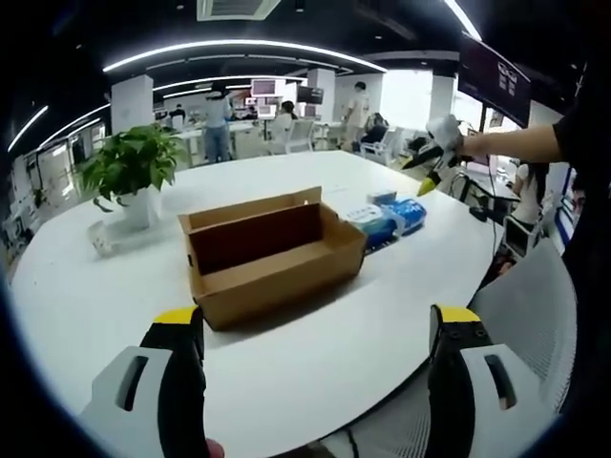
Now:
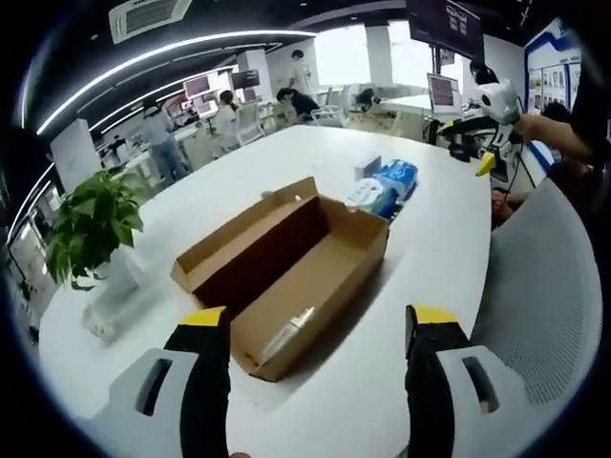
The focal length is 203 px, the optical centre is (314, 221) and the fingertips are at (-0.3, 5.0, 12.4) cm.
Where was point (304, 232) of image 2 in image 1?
[298, 229]
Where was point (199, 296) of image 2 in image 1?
[192, 241]
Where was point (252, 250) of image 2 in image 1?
[248, 223]
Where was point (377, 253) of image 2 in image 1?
[348, 260]
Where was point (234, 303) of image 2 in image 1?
[217, 263]
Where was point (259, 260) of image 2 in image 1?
[251, 234]
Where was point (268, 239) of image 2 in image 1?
[265, 221]
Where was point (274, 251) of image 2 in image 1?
[267, 233]
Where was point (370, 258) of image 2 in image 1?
[339, 260]
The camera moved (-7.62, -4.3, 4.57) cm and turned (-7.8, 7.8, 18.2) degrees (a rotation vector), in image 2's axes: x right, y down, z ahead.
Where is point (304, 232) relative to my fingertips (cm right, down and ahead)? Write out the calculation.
Match in image 1: (298, 229)
Lens distortion: small
Corrected for the turn = (298, 229) rotated by (7.8, -7.8, -18.2) degrees = (269, 211)
Shift in x = 269 - 304 = -35 px
Pixels from centre = 269 - 314 = -45 px
Depth = (focal length * move right - pixels from centre * move ahead) / shift = (203 * (-7.62) - (-45) * 4.57) / (-35) = (-1546.86 - (-205.65)) / (-35) = -1341.21 / (-35) = 38.3 cm
Right of the camera = (x - centre x) * depth / focal length = (304 - 314) * 38.3 / 203 = -1.9 cm
Down from the camera = (y - centre y) * depth / focal length = (232 - 221) * 38.3 / 203 = 2.1 cm
Offset = (right, down, depth) - fingertips = (-1.9, 2.1, 38.3) - (-0.3, 5.0, 12.4) = (-1.6, -2.9, 25.9) cm
If I closed now, would that point be between the fingertips? no
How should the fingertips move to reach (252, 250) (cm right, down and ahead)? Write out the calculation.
Match in image 1: (248, 223)
Lens distortion: small
Corrected for the turn = (248, 223) rotated by (7.8, -7.8, -18.2) degrees = (216, 221)
Shift in x = 216 - 252 = -36 px
Pixels from centre = 216 - 314 = -98 px
Depth = (focal length * move right - pixels from centre * move ahead) / shift = (203 * (-7.62) - (-98) * 4.57) / (-36) = (-1546.86 - (-447.86)) / (-36) = -1099 / (-36) = 30.5 cm
Right of the camera: about -9.7 cm
Down from the camera: about 4.6 cm
Offset = (right, down, depth) - fingertips = (-9.7, 4.6, 30.5) - (-0.3, 5.0, 12.4) = (-9.4, -0.4, 18.1) cm
If I closed now, would that point be between the fingertips? no
